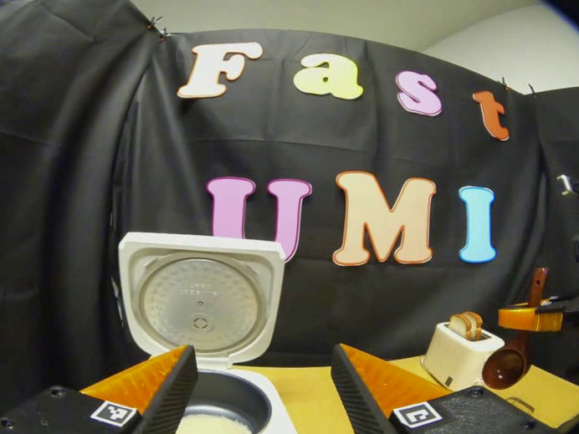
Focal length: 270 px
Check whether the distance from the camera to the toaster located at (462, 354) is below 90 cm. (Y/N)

Y

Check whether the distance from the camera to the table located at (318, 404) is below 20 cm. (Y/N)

N

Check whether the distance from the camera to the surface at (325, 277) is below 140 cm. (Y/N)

Y

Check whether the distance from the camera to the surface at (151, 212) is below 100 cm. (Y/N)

Y

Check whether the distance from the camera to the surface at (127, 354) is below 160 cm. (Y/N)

Y

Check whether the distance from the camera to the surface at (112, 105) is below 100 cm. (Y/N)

Y

